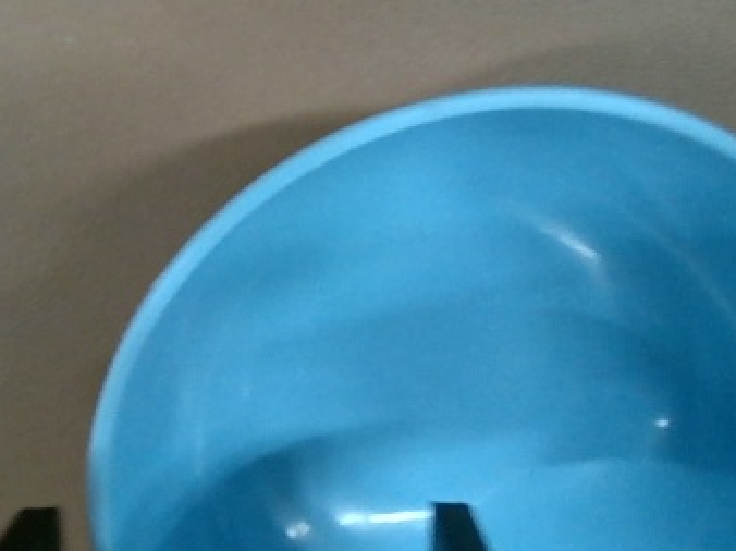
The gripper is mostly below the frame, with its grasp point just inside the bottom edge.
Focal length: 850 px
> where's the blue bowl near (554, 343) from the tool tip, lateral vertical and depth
64 mm right, then 35 mm up, then 19 mm forward
